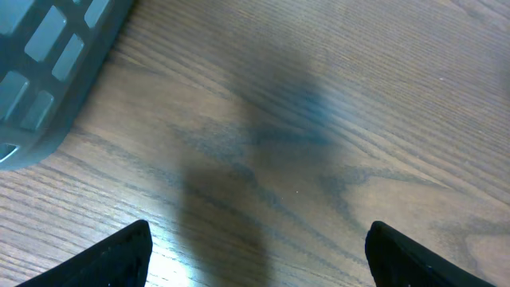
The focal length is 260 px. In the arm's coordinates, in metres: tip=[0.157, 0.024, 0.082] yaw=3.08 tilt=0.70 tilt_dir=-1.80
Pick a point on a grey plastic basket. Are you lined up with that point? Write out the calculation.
Grey plastic basket: at (57, 32)
Going straight down, the gripper lands at: (235, 220)
Offset right in the image: about -0.100 m
Offset up in the image: about 0.096 m
Image right, in the arm's axes = (cos(yaw), sin(yaw)) = (cos(3.08), sin(3.08)) = (-0.998, 0.062)
Image up, in the arm's axes = (-sin(yaw), cos(yaw)) = (-0.062, -0.998)
Move = offset right * image right + offset up * image up = -0.100 * (-0.998, 0.062) + 0.096 * (-0.062, -0.998) = (0.094, -0.102) m
New position = tip + move = (0.157, 0.024) + (0.094, -0.102) = (0.251, -0.078) m
Distance to move = sqrt(0.094^2 + (-0.102)^2) = 0.139 m
Lined up (within 0.02 m)? 0.139 >= 0.02, so no
